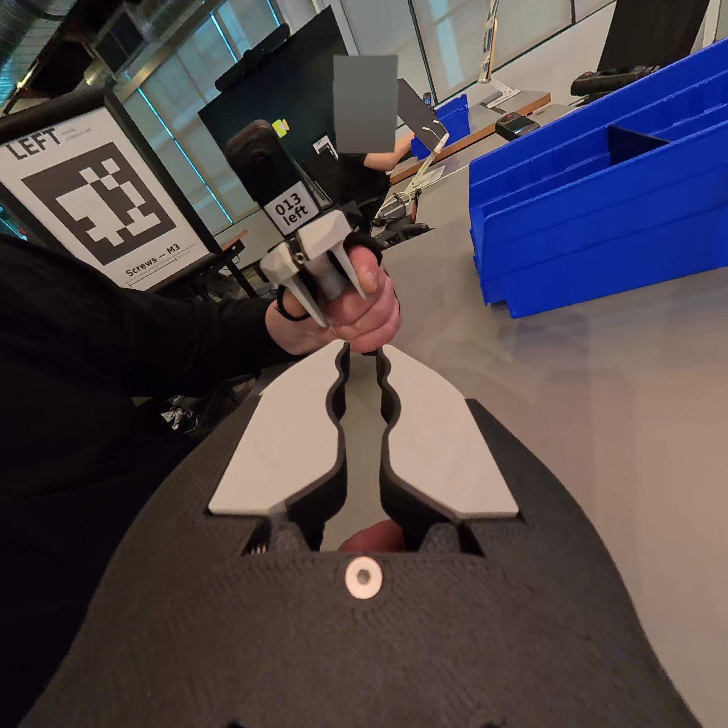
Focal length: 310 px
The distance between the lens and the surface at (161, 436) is 37 cm.
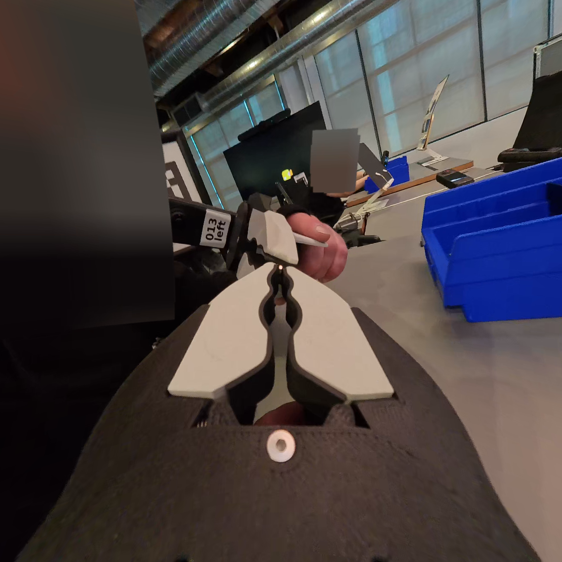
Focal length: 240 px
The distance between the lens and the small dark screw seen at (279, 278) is 13 cm.
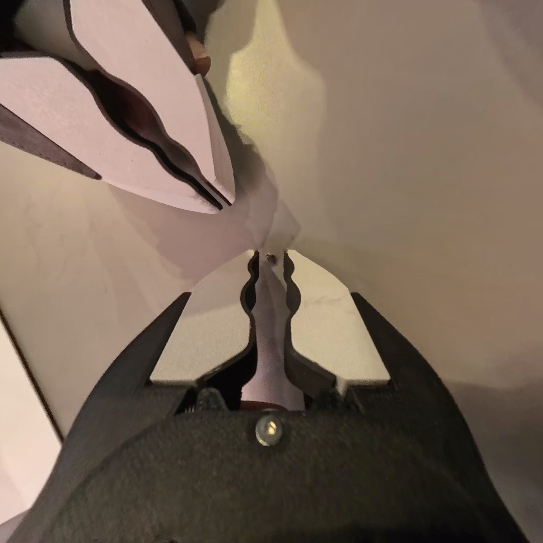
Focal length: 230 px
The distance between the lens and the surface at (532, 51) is 12 cm.
